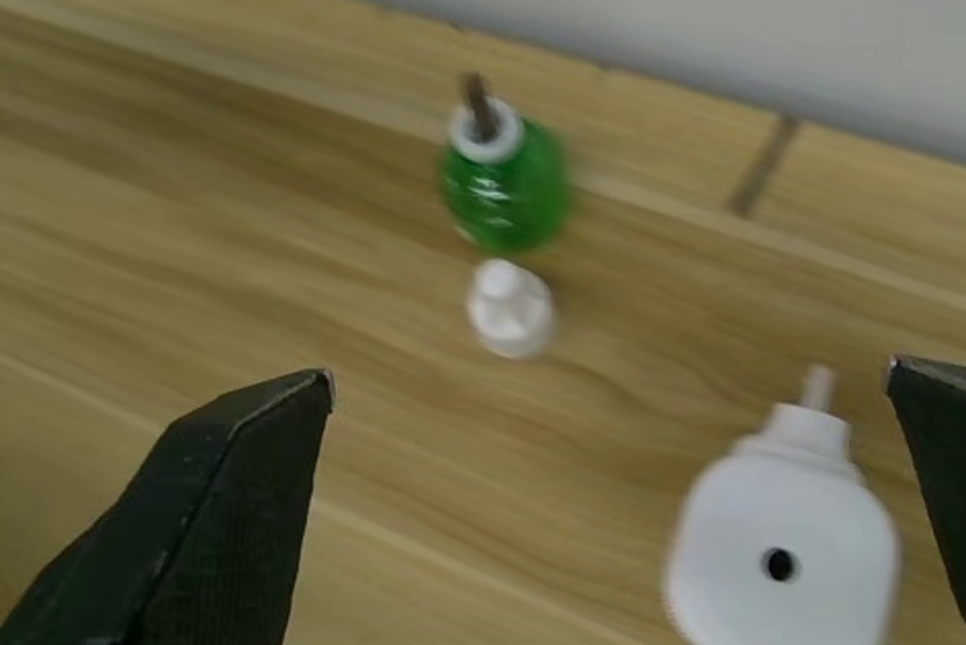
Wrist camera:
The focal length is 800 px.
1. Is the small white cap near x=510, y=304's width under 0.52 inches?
no
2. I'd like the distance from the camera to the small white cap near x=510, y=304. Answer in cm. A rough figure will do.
26
